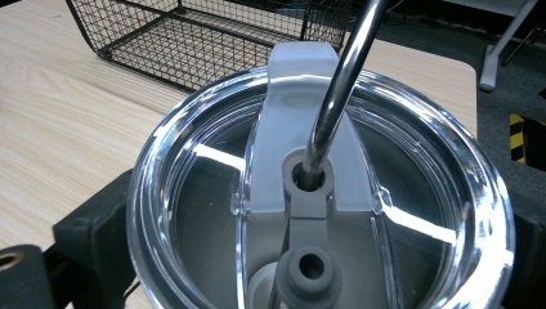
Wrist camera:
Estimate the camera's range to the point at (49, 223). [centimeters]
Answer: around 24.6 cm
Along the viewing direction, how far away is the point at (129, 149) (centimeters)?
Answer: around 30.4 cm
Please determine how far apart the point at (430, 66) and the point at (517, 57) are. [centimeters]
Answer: around 182.4 cm
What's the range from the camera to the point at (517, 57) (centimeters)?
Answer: around 169.7 cm
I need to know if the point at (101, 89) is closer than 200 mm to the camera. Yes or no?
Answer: no
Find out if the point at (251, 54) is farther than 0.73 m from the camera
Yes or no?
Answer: no
